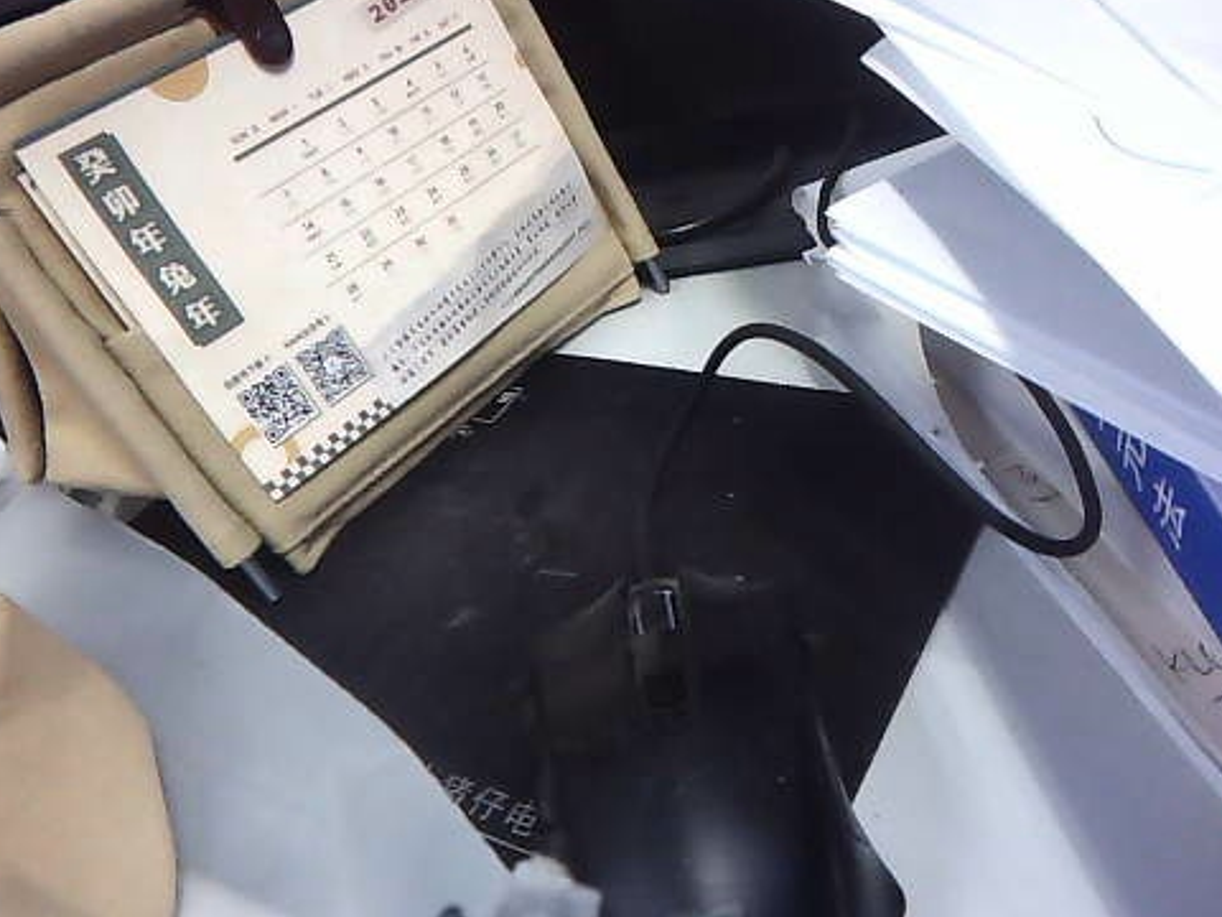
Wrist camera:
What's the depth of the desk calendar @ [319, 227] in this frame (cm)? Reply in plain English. In camera coordinates, the desk calendar @ [319, 227] has a depth of 33.9 cm.
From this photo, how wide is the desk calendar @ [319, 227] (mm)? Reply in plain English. Measured across, the desk calendar @ [319, 227] comes to 111 mm.
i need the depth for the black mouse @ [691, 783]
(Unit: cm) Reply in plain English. From where the picture was taken, the black mouse @ [691, 783] is about 20.6 cm away.
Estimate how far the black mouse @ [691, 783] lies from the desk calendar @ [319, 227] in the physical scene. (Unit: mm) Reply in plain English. Taking depth into account, the desk calendar @ [319, 227] and the black mouse @ [691, 783] are 208 mm apart.
